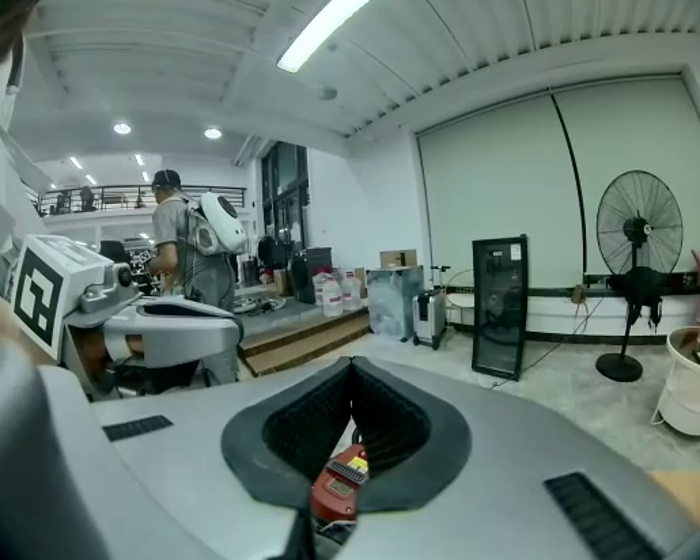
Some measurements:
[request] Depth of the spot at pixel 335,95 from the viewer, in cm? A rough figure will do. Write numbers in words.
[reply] One hundred fifty centimetres.
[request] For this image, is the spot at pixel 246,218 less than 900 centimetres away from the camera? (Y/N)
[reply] Y.
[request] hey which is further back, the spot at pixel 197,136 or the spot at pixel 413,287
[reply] The spot at pixel 197,136.
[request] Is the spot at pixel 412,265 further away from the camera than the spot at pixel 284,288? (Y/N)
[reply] N.
